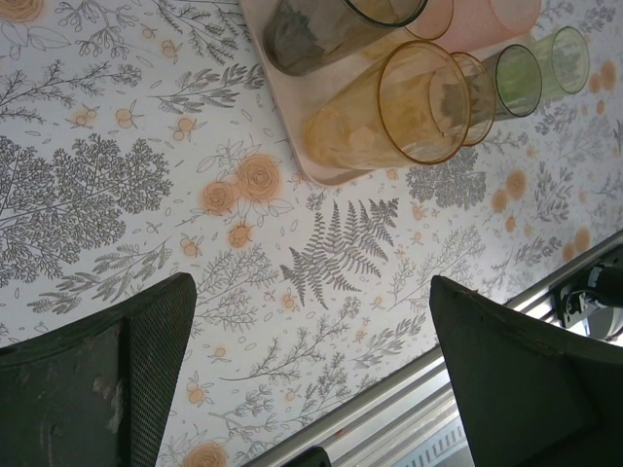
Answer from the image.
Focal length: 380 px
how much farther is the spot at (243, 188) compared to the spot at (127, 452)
25.3 cm.
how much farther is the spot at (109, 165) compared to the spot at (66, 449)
22.5 cm.
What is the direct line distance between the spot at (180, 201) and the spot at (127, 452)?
25.2 cm.
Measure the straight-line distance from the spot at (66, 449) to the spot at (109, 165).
26.9 cm.
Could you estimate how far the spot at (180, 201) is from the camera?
32.6 cm.
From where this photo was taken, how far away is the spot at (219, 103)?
33.6 cm.
